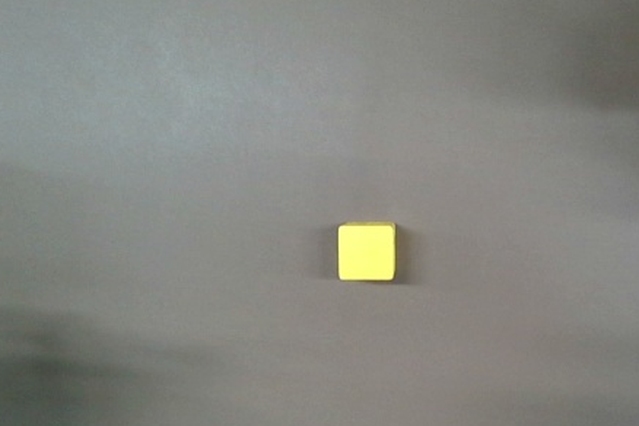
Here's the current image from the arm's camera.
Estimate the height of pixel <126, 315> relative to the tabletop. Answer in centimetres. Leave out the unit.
0.0
